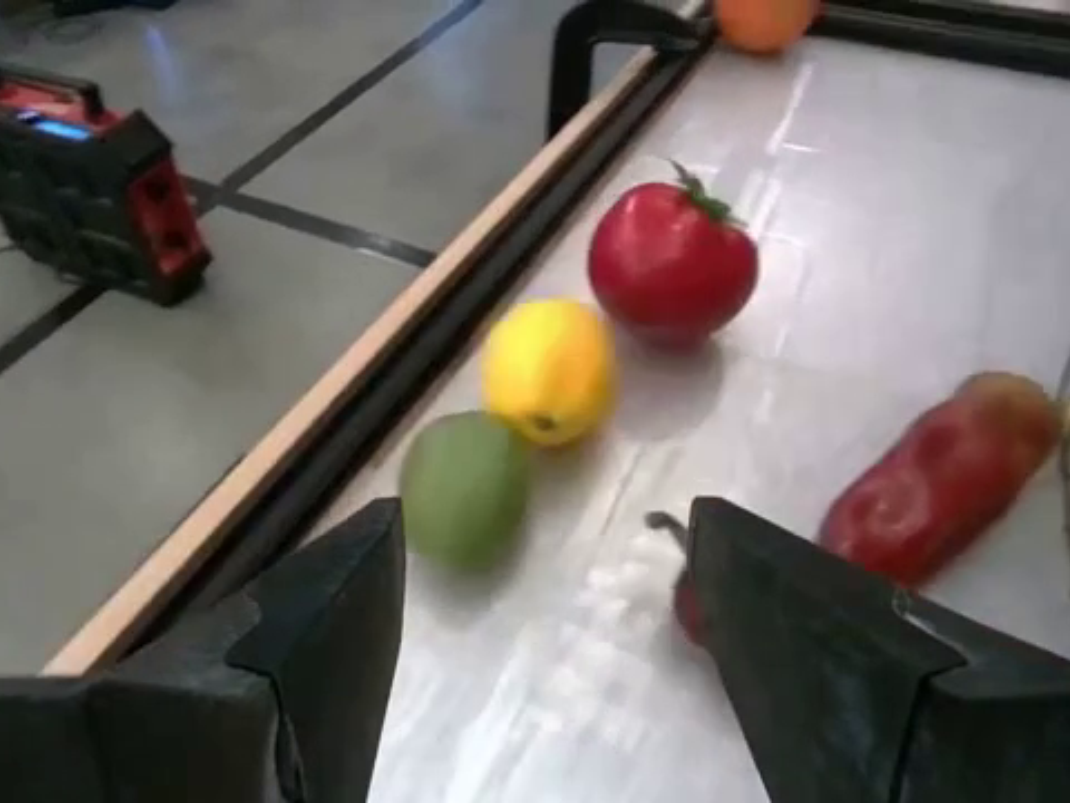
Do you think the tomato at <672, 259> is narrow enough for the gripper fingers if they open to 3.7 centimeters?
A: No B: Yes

A

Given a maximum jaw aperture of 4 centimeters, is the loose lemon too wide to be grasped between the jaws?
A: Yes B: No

A

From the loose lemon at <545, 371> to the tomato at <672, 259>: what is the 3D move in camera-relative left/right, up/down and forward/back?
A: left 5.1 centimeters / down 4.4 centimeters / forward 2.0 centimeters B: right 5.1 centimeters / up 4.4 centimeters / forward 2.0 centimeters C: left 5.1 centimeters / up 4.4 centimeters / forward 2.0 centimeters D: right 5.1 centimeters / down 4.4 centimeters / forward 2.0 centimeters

B

